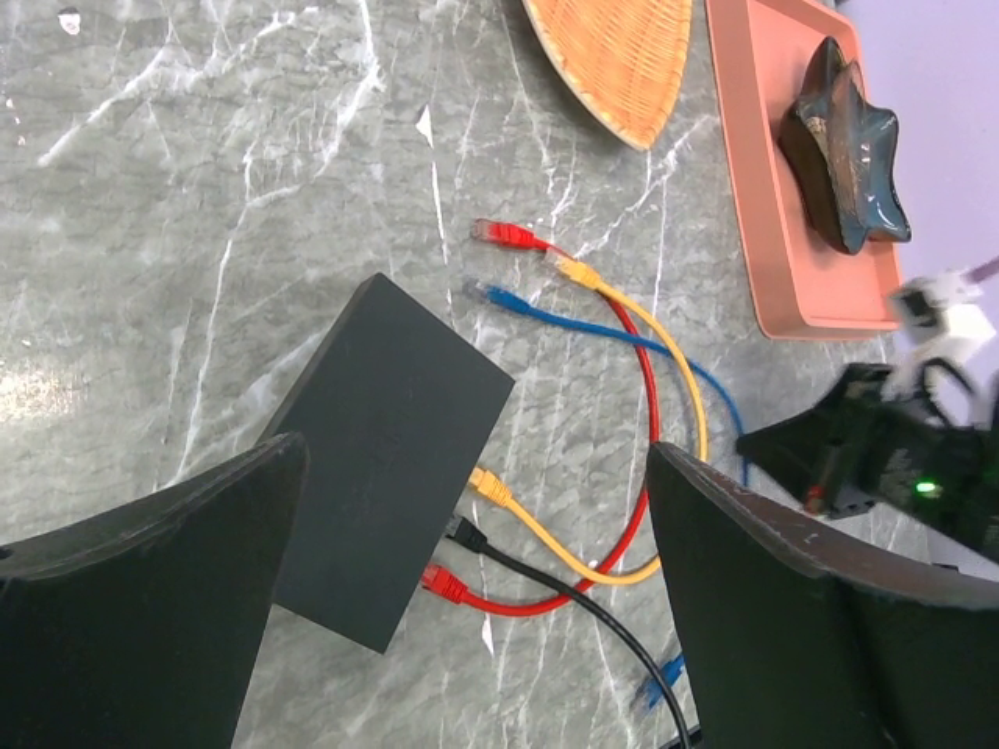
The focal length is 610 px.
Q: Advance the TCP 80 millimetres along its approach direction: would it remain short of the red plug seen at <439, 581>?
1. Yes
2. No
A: 2
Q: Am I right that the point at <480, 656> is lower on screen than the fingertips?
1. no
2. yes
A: 2
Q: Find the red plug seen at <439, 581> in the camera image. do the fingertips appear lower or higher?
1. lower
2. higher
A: 2
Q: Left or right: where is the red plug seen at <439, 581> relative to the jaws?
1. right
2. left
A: 2
